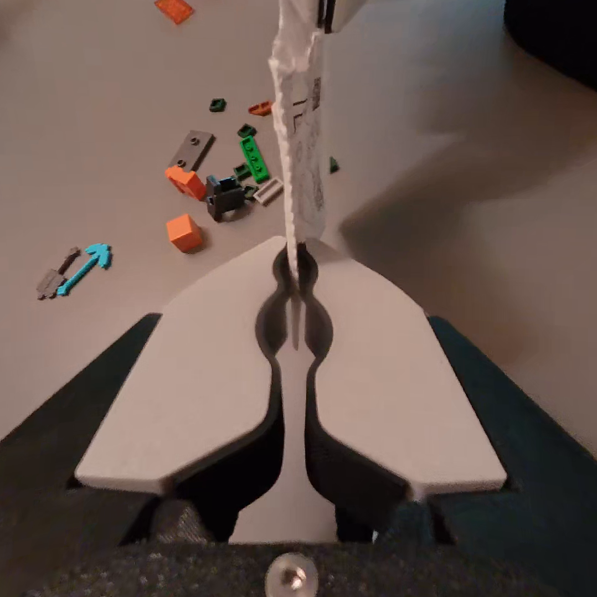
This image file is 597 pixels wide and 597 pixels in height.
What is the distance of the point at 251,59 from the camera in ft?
0.895

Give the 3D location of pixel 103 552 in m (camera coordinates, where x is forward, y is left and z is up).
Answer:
(0.057, 0.024, -0.031)

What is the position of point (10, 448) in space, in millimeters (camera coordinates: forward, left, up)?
(68, 43, -22)

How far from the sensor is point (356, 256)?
0.200 metres

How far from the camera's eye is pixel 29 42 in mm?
355

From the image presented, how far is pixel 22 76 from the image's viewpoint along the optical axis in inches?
13.23

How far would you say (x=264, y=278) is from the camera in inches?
4.18

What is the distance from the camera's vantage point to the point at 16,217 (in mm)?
272

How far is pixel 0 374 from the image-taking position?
22.7 cm

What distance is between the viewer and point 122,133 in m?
0.277

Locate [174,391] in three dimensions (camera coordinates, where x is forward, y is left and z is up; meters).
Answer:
(0.078, 0.021, -0.016)

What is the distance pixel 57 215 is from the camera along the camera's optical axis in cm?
26.3
